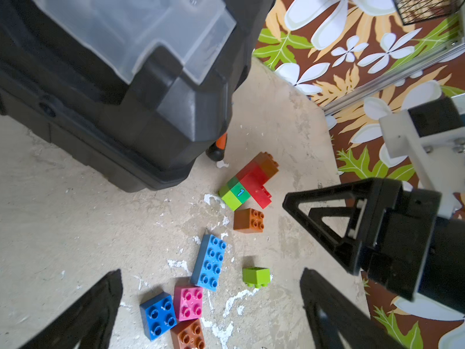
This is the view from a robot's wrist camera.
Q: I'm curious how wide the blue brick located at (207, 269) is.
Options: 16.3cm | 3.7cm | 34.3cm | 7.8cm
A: 3.7cm
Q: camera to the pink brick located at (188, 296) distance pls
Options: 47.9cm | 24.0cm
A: 24.0cm
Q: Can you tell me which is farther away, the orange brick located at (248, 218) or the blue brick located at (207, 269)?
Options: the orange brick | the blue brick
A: the orange brick
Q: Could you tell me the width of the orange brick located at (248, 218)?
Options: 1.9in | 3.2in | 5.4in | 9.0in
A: 1.9in
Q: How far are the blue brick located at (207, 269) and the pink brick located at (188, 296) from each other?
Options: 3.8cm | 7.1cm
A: 3.8cm
